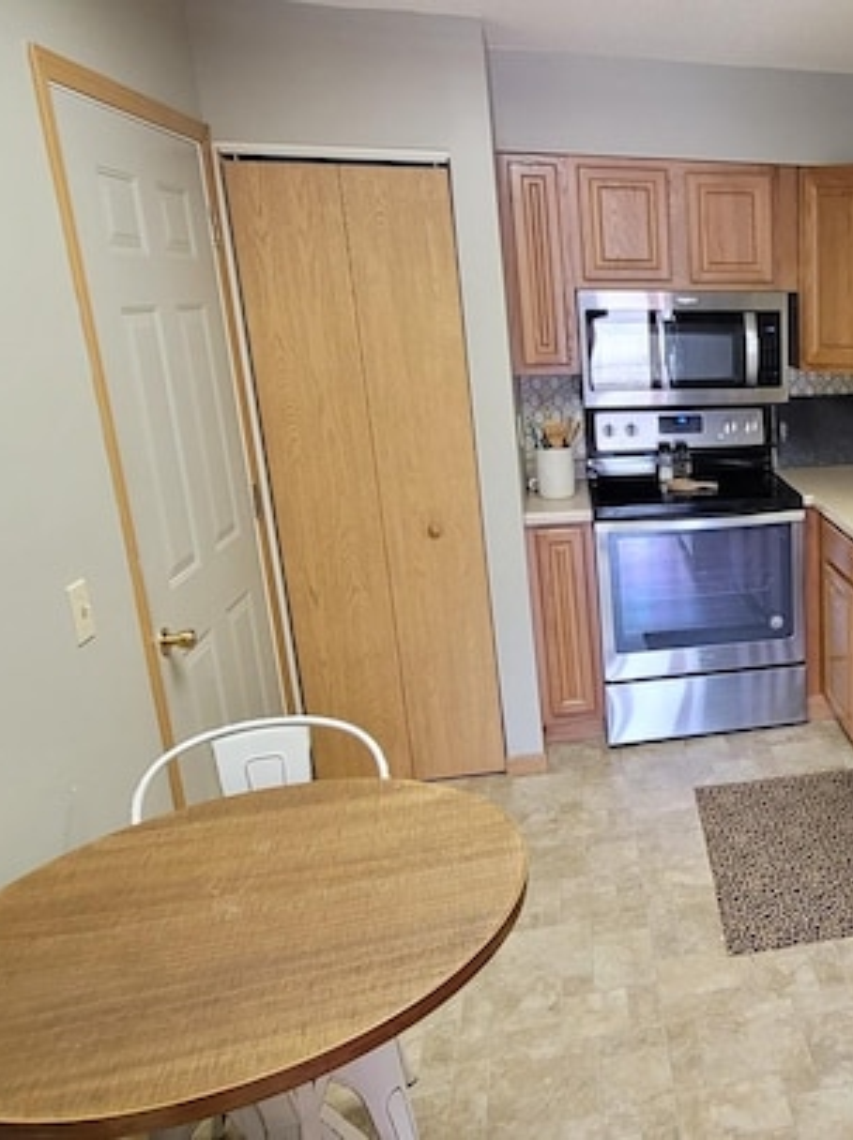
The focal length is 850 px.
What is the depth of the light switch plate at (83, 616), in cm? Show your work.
Edge pixels: (75, 579), (88, 644)
Physical span ≈ 12.2 cm
Apparent span = √((88 − 75)² + (644 − 579)²) = 66 px
Distance = focal length × physical span ÷ apparent span = 850 × 12.2 ÷ 66 = 157.1 cm
